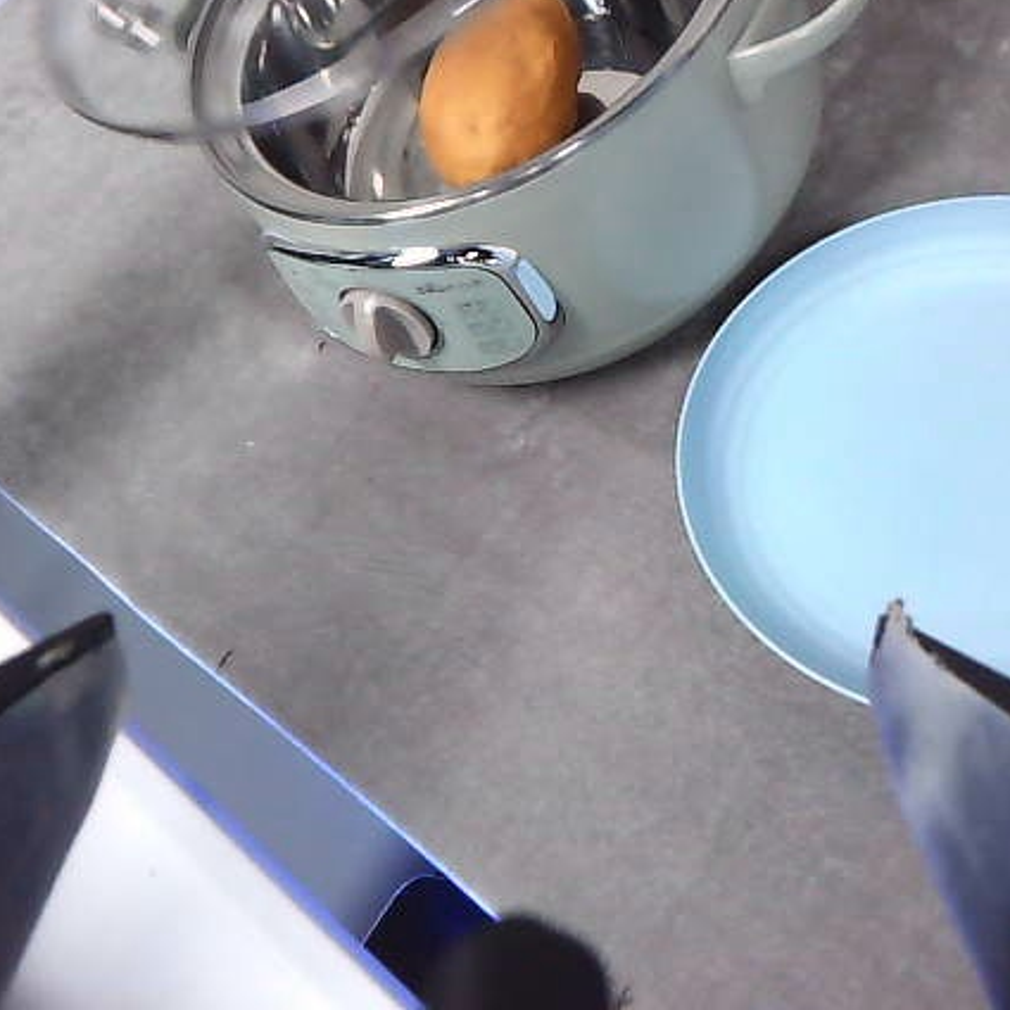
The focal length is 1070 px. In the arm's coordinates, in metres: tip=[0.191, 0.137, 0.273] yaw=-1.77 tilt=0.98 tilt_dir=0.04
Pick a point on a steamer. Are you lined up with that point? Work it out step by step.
Steamer: pixel (649, 191)
Where the gripper would land, going straight down: (760, 935)
Offset right in the image ~ 0.002 m
Offset up in the image ~ 0.222 m
Image right, in the arm's axes = (cos(yaw), sin(yaw)) = (cos(-1.77), sin(-1.77)) = (-0.198, -0.980)
Image up, in the arm's axes = (-sin(yaw), cos(yaw)) = (0.980, -0.198)
Move = offset right * image right + offset up * image up = 0.002 * (-0.198, -0.980) + 0.222 * (0.980, -0.198) = (0.217, -0.046) m
Goal = tip + move = (0.191, 0.137) + (0.217, -0.046) = (0.408, 0.091) m
Length of the move = sqrt(0.217**2 + (-0.046)**2) = 0.222 m
Lined up (within 0.02 m)? 0.222 >= 0.02, so no
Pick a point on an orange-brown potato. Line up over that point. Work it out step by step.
Orange-brown potato: pixel (500, 84)
Where the gripper would land, going straight down: (760, 935)
Offset right in the image ~ -0.053 m
Offset up in the image ~ 0.295 m
Image right, in the arm's axes = (cos(yaw), sin(yaw)) = (cos(-1.77), sin(-1.77)) = (-0.198, -0.980)
Image up, in the arm's axes = (-sin(yaw), cos(yaw)) = (0.980, -0.198)
Move = offset right * image right + offset up * image up = -0.053 * (-0.198, -0.980) + 0.295 * (0.980, -0.198) = (0.300, -0.006) m
Goal = tip + move = (0.191, 0.137) + (0.300, -0.006) = (0.491, 0.131) m
Length of the move = sqrt(0.300**2 + (-0.006)**2) = 0.300 m
Lined up to begin with (within 0.02 m)? 0.300 >= 0.02, so no
